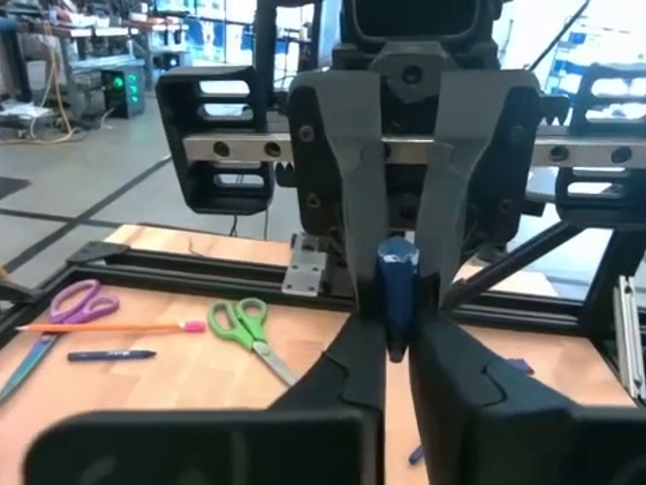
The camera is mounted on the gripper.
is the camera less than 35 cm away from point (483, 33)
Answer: yep
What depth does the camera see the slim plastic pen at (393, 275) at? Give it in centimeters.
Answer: Approximately 9.3 cm.
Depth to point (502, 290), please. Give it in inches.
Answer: It's roughly 25.9 in from the lens.
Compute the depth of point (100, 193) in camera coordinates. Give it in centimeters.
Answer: It's roughly 292.4 cm from the lens.
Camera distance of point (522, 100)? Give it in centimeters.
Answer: 12.3 cm from the camera.
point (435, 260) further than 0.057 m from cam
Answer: yep
